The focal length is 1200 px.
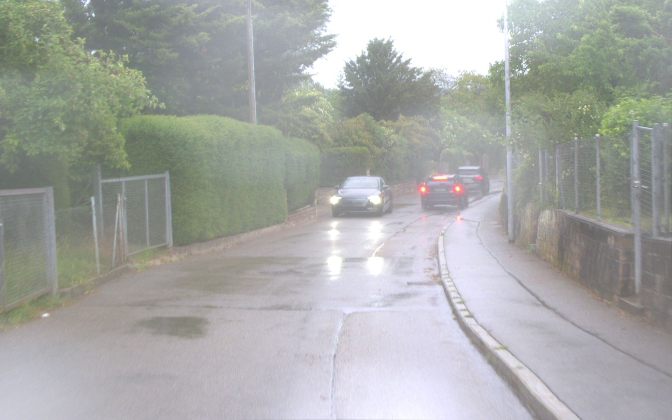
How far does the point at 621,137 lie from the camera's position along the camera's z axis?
1749cm

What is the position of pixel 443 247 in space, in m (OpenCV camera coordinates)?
(2.25, 0.86, 24.54)

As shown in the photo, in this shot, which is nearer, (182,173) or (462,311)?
(462,311)

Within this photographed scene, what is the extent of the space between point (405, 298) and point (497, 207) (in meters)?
26.0

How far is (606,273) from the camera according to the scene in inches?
565

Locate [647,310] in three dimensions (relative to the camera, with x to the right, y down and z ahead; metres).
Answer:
(3.15, 1.05, 12.05)

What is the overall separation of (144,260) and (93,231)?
3.16 feet

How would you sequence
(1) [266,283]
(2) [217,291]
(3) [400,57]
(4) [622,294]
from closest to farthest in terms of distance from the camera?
(4) [622,294] → (2) [217,291] → (1) [266,283] → (3) [400,57]

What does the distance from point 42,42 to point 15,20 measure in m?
0.80

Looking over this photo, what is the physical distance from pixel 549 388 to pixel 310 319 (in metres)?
5.13

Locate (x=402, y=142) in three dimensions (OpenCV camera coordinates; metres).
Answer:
(3.40, -3.10, 59.50)

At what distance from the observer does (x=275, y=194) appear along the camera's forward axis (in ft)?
107

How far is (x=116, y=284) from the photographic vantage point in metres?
16.2

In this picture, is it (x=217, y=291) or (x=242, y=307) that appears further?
(x=217, y=291)

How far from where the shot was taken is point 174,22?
37870 millimetres

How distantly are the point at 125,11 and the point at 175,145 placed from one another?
15.8 m

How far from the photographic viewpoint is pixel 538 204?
941 inches

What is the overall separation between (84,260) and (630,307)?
8.03 meters

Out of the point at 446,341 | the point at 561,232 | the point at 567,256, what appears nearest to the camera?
the point at 446,341

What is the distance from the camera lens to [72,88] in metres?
17.2

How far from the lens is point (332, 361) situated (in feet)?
33.8

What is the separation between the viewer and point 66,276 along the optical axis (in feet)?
50.0
